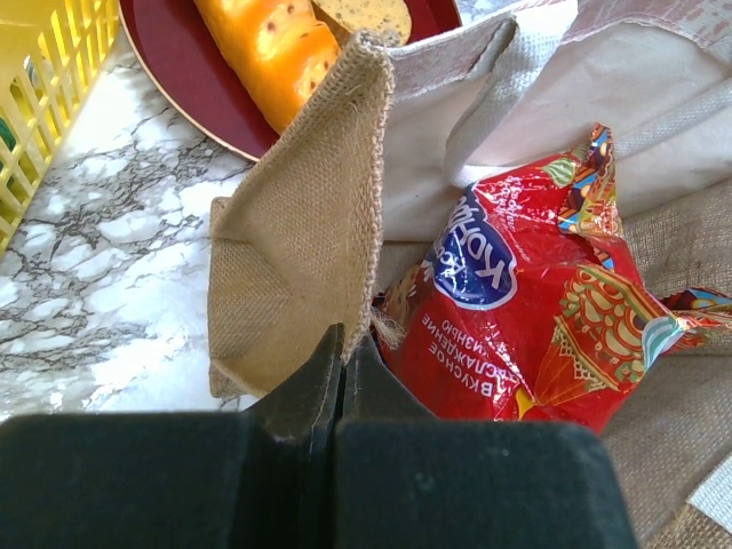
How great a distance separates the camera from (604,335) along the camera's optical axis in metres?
0.201

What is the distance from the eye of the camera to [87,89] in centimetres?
31.4

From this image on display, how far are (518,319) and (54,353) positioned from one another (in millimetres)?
293

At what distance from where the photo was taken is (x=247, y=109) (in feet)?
1.192

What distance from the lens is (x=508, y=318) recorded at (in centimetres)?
23.9

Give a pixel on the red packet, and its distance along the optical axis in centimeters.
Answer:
(514,309), 23.7 centimeters

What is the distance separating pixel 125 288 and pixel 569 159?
314 millimetres

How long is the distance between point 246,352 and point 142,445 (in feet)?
0.648

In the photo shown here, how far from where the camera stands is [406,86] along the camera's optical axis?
0.474 feet

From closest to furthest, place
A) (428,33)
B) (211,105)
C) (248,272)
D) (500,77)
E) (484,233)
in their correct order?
1. (500,77)
2. (248,272)
3. (484,233)
4. (211,105)
5. (428,33)

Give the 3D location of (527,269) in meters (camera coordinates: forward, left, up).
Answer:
(0.236, -0.084, 0.006)

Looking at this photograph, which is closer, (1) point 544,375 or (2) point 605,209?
(1) point 544,375

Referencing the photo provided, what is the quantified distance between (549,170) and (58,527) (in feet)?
1.002

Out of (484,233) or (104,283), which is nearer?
(484,233)

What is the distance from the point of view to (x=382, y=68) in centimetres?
11.4

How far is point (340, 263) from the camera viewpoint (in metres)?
0.148

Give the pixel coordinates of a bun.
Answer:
(366, 15)

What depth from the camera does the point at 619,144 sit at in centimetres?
29.5

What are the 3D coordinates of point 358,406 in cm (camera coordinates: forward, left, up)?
(8.1, 0.2, -2.3)
